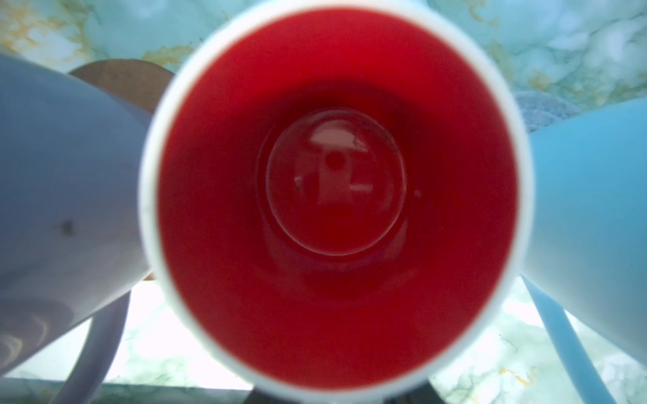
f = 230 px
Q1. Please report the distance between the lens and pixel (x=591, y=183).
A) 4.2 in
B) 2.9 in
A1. B) 2.9 in

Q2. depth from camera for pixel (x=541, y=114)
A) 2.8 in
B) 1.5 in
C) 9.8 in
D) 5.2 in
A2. D) 5.2 in

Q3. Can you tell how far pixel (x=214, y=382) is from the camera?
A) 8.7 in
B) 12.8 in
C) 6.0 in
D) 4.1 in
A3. C) 6.0 in

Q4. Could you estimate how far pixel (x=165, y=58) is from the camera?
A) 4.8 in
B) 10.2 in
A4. A) 4.8 in

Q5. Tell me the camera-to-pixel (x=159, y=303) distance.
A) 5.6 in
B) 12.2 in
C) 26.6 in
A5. A) 5.6 in

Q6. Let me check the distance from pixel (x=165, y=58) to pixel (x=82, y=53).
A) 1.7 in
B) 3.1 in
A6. A) 1.7 in

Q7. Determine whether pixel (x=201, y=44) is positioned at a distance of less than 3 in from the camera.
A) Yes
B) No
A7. B) No

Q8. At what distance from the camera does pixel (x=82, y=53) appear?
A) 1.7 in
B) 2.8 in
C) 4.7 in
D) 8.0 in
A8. C) 4.7 in

